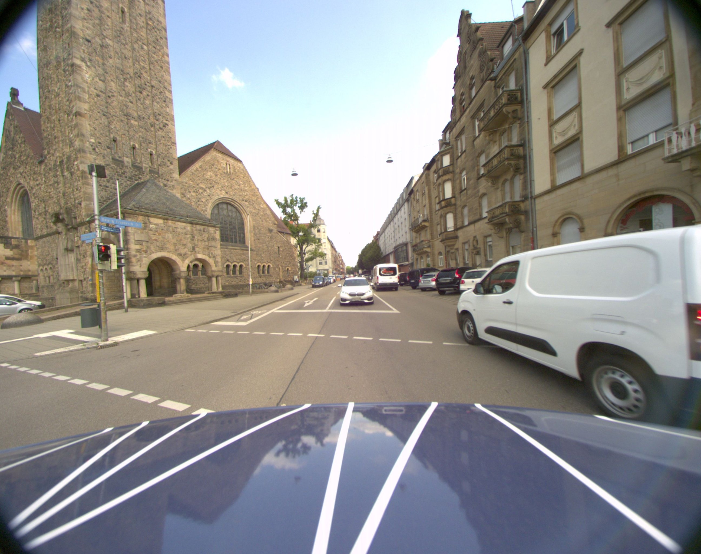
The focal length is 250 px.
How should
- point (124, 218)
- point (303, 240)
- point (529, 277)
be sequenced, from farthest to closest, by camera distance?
point (303, 240) > point (124, 218) > point (529, 277)

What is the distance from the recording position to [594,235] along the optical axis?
1175 centimetres

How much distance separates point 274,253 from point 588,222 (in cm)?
3653

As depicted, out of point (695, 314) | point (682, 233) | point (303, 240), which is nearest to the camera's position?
point (695, 314)

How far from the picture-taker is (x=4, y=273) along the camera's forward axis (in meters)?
21.4

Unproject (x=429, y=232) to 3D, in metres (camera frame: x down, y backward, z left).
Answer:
(-6.76, -34.97, -11.03)

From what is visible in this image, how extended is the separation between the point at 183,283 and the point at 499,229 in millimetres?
25043

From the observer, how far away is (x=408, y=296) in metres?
17.1

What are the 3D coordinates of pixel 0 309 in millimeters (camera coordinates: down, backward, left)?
(1983, -16424, 23442)

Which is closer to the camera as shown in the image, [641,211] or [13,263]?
[641,211]

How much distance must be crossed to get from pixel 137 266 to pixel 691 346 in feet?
75.6

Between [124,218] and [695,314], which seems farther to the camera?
[124,218]

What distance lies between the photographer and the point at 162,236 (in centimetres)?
1853

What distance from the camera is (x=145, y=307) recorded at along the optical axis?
1591 centimetres

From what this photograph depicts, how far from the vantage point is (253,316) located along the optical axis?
489 inches

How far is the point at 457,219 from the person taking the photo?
2663cm

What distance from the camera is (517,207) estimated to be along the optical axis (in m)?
16.4

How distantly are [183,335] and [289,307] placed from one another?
639cm

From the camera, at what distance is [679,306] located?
1.82 metres

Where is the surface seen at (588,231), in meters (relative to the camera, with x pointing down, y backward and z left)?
(-2.36, -12.03, -11.55)

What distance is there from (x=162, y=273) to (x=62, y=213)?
7.67 metres

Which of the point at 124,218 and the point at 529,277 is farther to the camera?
the point at 124,218

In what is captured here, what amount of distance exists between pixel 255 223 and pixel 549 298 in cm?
3813
